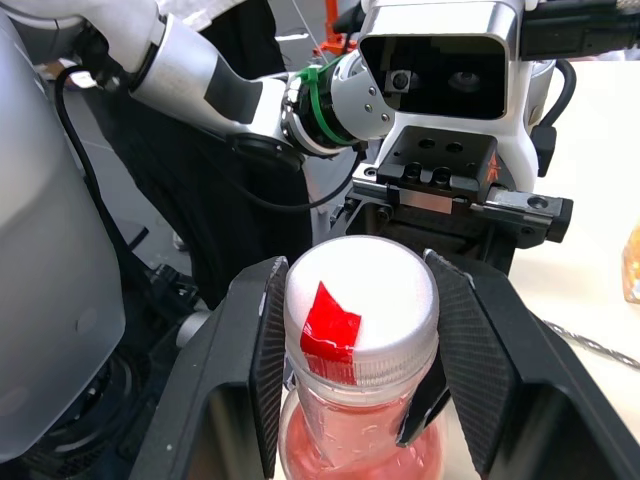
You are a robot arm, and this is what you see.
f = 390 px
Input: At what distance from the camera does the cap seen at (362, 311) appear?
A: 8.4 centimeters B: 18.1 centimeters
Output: A: 8.4 centimeters
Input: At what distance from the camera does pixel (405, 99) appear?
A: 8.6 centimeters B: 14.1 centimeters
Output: B: 14.1 centimeters
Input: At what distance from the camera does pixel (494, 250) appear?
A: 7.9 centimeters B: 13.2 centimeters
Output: B: 13.2 centimeters
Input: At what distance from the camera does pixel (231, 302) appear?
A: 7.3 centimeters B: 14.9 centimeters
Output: A: 7.3 centimeters
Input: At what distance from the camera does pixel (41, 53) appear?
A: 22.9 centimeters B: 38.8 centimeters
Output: A: 22.9 centimeters
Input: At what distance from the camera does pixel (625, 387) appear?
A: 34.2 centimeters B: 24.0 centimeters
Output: B: 24.0 centimeters
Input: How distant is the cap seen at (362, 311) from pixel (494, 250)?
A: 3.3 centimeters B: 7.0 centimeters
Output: B: 7.0 centimeters
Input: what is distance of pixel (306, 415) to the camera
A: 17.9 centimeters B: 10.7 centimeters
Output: B: 10.7 centimeters
